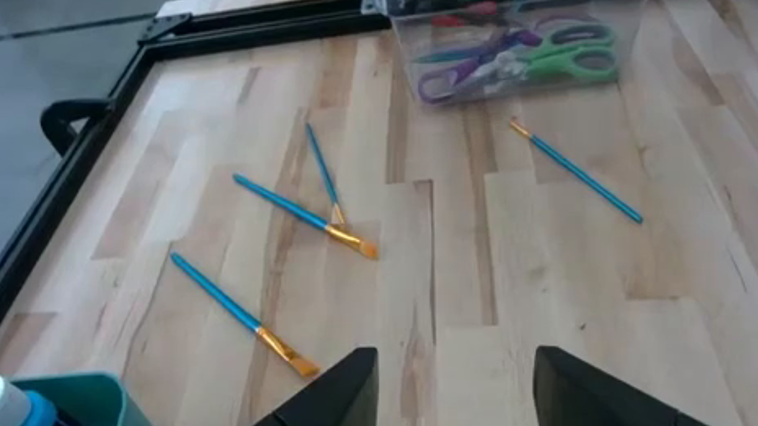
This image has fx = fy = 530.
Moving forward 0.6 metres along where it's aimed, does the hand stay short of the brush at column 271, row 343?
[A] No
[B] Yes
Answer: A
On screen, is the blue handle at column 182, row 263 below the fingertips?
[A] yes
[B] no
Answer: B
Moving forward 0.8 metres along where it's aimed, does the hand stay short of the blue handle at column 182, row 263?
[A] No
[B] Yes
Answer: A
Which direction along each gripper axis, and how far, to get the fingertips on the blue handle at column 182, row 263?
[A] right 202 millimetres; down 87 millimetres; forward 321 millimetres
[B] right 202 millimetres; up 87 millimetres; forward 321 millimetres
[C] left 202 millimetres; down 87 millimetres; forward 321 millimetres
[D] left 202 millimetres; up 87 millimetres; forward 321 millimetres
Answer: C
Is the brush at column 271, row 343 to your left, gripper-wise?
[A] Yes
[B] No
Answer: A
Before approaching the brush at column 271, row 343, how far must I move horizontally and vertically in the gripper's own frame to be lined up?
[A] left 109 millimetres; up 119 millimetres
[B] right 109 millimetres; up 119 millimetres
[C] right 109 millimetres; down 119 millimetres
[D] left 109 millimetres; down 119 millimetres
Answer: D
